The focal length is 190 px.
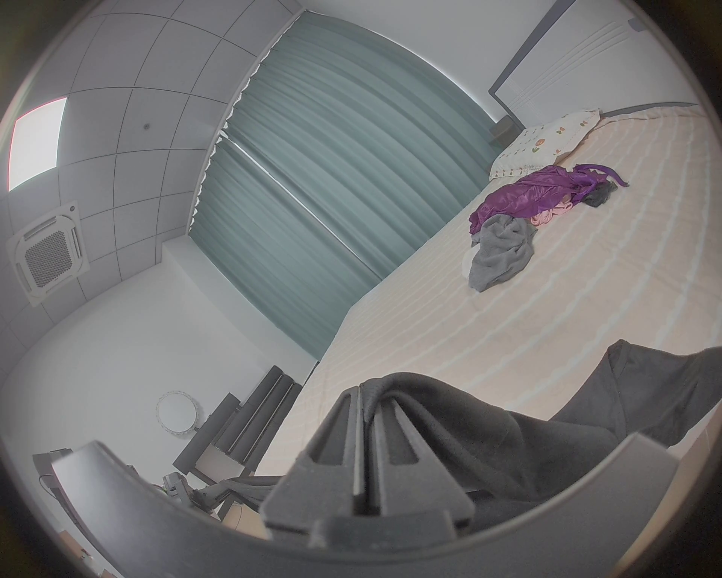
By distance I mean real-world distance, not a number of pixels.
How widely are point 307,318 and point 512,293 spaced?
228.3 centimetres

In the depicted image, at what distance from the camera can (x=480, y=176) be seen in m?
1.28

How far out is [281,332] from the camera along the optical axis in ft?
8.55

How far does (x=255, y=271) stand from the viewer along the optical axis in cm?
226.6

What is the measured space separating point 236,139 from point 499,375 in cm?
270.3

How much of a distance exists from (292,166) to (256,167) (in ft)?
1.51

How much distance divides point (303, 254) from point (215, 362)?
1.80m

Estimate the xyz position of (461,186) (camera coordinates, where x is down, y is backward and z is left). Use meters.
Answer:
(-0.820, -1.346, -0.812)

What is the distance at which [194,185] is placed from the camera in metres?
1.87

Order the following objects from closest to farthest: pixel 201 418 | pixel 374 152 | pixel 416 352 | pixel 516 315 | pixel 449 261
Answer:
pixel 516 315
pixel 416 352
pixel 449 261
pixel 374 152
pixel 201 418

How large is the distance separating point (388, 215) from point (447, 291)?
1.19m

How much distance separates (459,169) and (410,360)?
153.6cm

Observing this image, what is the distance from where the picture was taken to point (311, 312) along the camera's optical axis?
230.6cm

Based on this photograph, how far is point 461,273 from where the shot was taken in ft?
1.96

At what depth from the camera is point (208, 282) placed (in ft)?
7.38

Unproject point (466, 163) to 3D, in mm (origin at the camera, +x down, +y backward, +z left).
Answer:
(-998, -1264, -847)

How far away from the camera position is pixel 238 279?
2426mm

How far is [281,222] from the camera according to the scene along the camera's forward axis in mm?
1879

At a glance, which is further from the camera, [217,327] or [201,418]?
[217,327]

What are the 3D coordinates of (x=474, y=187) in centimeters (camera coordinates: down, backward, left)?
(-81.3, -132.1, -91.7)

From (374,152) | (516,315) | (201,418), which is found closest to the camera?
(516,315)

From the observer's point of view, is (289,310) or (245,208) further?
(289,310)

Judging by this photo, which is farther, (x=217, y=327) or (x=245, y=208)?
(x=217, y=327)
